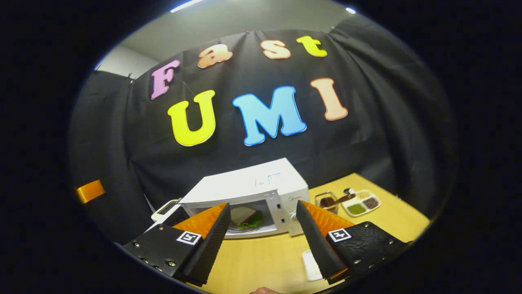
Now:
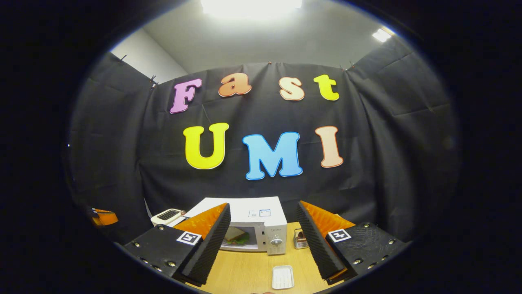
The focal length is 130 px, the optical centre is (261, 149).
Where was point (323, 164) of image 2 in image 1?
[327, 116]
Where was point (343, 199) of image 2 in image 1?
[358, 154]
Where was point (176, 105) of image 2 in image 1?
[156, 89]
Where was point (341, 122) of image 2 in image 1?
[335, 75]
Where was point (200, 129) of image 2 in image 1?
[185, 103]
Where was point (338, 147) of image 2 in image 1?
[339, 98]
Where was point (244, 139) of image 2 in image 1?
[235, 102]
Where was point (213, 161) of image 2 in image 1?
[204, 133]
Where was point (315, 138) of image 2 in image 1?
[311, 91]
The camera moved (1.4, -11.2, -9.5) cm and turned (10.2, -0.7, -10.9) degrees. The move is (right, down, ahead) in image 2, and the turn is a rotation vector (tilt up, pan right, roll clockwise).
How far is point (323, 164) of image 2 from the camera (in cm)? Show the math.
In image 1: (327, 116)
Lens distortion: too large to triangulate
Estimated depth: about 76.5 cm
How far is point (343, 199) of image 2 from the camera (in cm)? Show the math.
In image 1: (358, 154)
Lens distortion: too large to triangulate
Estimated depth: about 69.6 cm
